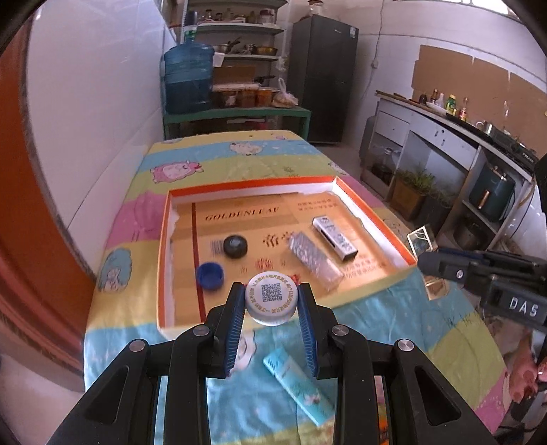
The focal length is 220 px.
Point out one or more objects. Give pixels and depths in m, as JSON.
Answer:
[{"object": "light white QR-printed bottle cap", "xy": [271, 297], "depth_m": 0.111}]

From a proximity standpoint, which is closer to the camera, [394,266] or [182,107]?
[394,266]

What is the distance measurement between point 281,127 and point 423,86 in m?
1.72

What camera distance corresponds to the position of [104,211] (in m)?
0.27

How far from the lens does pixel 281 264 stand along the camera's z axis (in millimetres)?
256

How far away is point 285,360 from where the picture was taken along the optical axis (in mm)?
160

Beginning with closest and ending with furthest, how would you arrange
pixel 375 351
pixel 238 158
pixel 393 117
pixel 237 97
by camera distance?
pixel 375 351
pixel 238 158
pixel 237 97
pixel 393 117

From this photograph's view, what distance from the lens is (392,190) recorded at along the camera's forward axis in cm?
136.3

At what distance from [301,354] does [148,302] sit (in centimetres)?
16.7

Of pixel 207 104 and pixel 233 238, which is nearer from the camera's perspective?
pixel 233 238

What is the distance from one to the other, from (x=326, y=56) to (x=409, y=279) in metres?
2.27

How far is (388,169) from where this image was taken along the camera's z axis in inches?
57.76

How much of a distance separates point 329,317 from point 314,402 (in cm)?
11.1

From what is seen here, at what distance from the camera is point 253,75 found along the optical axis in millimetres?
1057

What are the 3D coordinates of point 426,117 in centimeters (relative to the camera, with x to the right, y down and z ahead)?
(91.1, -64.4, 95.3)

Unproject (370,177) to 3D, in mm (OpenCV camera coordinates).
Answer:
(773, -365, 1586)

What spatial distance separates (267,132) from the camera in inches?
28.03

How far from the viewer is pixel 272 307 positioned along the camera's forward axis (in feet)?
0.35
